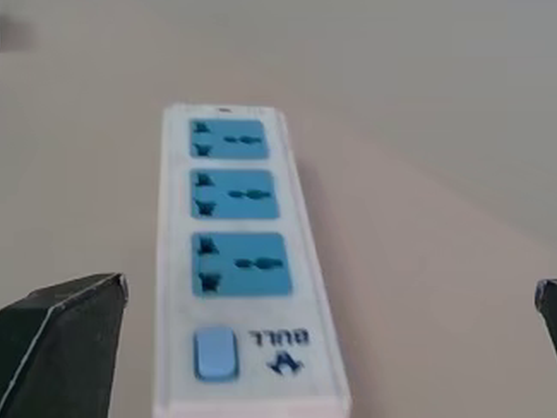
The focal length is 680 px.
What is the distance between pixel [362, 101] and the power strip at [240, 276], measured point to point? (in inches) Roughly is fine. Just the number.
9

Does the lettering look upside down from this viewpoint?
Yes, the lettering appears upside down.

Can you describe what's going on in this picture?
A white power strip with three blue socket panels and a light blue switch lies on a plain, pale beige surface. Dark gripper fingers show at the left and right edges, and the view is a bit blurry.

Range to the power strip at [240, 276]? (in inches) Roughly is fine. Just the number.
9

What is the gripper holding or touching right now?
Nothing; its fingers are open.

